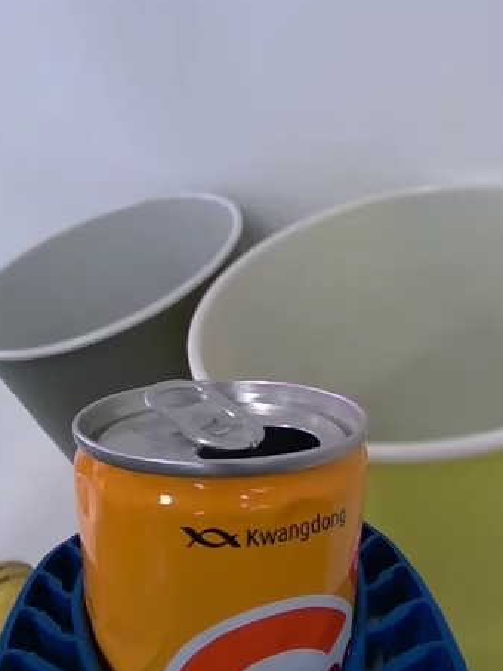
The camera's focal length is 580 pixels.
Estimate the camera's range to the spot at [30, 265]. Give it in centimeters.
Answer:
47.3 cm
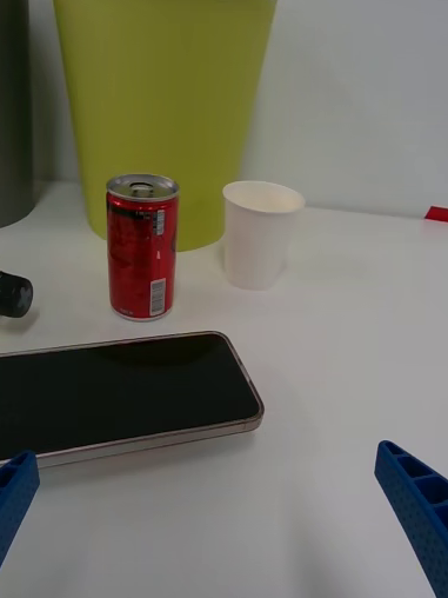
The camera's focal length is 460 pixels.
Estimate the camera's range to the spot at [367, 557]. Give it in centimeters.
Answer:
22.8 cm
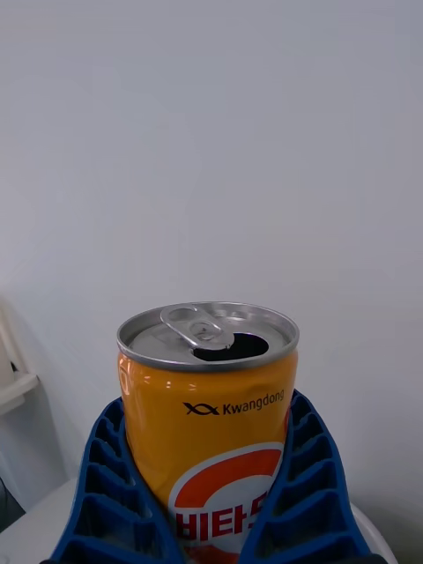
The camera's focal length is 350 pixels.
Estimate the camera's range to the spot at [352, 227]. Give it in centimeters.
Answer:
24.2 cm
